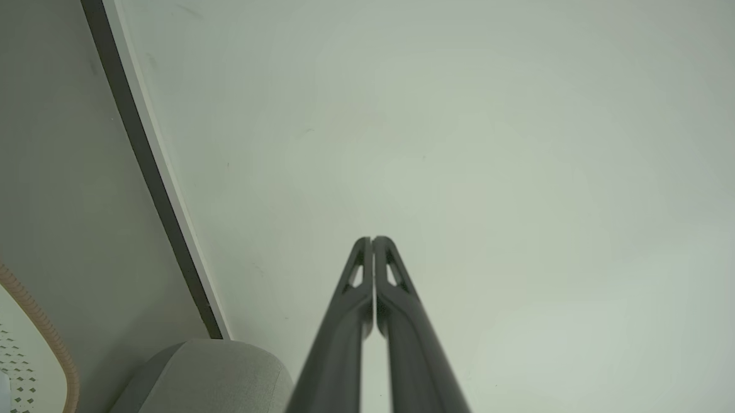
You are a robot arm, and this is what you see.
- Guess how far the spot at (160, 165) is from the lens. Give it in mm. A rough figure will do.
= 649
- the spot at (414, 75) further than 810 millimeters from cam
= No.
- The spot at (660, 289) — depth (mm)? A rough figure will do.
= 783
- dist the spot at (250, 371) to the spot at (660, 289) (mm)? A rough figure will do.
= 1042
